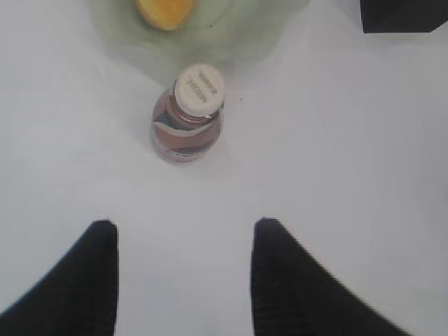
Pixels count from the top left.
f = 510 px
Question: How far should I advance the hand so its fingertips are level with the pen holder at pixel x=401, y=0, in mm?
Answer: 354 millimetres

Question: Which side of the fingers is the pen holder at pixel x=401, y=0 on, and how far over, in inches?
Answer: right: 7.5 inches

